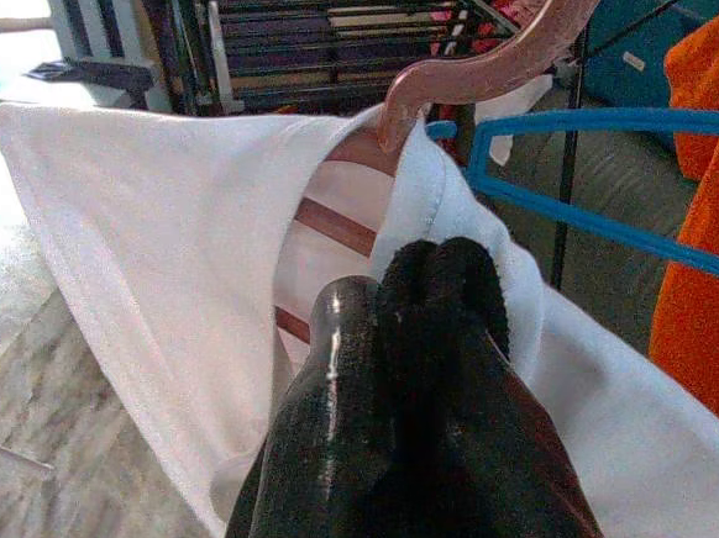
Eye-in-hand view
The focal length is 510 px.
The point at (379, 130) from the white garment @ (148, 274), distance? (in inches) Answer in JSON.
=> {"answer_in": 4.5}
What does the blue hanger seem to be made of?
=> Plastic
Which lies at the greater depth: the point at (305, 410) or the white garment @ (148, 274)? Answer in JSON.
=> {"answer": "white garment @ (148, 274)"}
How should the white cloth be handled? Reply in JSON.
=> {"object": "white cloth", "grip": "gentle pinch on the edge", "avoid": "pulling hard or snagging the fabric"}
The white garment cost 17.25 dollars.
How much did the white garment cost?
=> The white garment cost 17.25 dollars.
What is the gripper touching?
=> White fabric at the neckline
